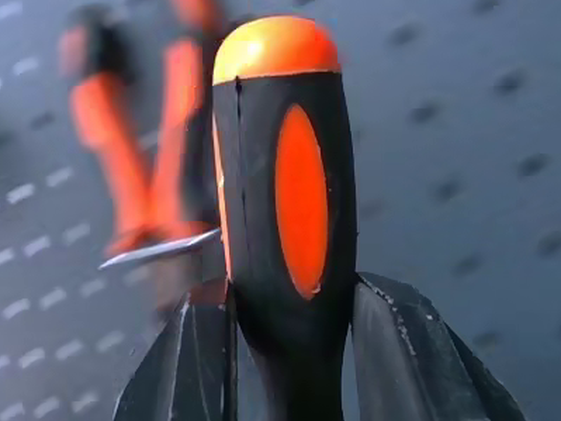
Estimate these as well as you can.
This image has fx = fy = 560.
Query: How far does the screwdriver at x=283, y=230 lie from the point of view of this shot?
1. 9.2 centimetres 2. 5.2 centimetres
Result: 1.
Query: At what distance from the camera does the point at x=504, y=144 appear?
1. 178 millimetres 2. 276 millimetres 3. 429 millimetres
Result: 1.
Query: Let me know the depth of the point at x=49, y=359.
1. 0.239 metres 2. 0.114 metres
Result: 1.
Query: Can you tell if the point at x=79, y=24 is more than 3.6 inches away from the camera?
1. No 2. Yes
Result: 2.
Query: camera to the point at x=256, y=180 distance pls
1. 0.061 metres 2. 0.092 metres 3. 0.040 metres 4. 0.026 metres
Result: 2.
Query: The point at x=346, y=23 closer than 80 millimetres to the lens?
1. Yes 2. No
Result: 2.
